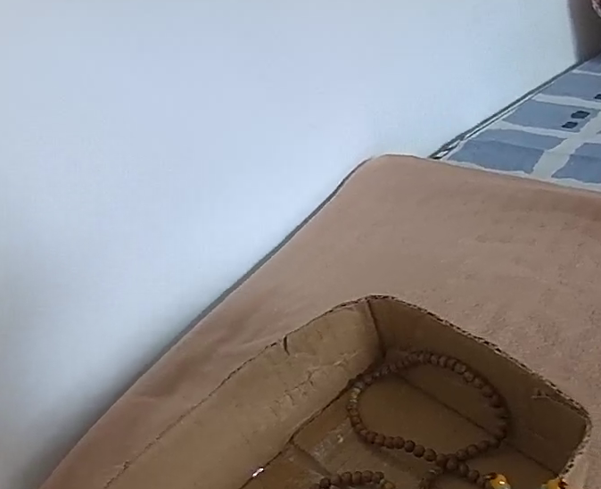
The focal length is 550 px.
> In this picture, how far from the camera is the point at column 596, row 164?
The depth is 21.9 inches.
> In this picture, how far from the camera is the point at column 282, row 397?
The depth is 12.5 inches.
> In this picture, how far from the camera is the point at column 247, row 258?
The depth is 20.7 inches.
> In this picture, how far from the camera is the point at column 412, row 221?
The depth is 20.1 inches.
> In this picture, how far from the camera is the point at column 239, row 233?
The depth is 20.3 inches.
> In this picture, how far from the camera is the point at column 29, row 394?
The depth is 15.2 inches.
